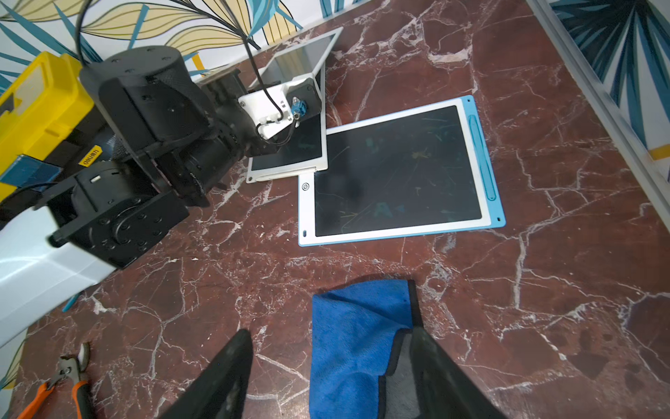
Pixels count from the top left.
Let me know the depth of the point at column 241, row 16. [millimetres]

approx. 501 mm

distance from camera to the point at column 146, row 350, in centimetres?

approx. 41.6 cm

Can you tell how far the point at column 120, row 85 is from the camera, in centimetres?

approx. 16.8 cm

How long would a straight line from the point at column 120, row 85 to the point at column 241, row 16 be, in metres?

approx. 0.448 m

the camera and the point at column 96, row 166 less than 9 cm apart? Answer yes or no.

no

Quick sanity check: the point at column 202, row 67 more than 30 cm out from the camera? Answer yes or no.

yes

